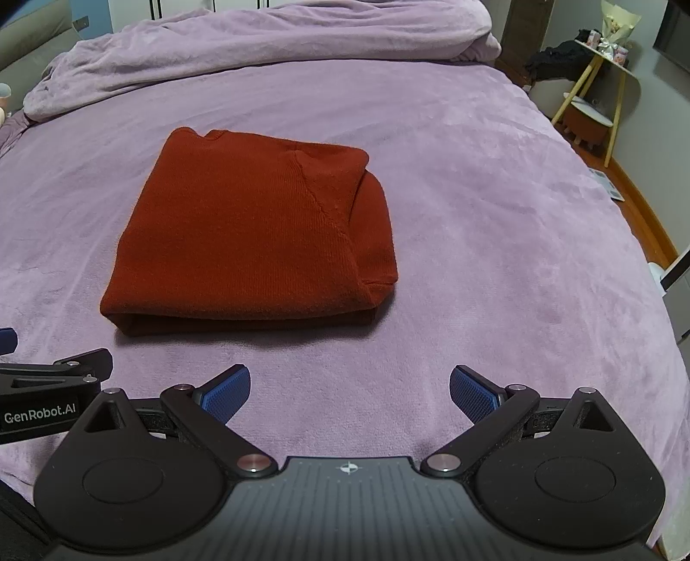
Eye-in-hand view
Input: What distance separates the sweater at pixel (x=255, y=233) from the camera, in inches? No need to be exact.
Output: 9
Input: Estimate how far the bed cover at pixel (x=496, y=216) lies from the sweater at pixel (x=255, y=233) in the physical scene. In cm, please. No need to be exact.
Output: 25
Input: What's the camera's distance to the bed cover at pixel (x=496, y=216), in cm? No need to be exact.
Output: 32
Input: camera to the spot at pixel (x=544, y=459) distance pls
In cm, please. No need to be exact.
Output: 5
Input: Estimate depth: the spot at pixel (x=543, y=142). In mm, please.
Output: 444
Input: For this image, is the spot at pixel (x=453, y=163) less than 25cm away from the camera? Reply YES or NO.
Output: NO.
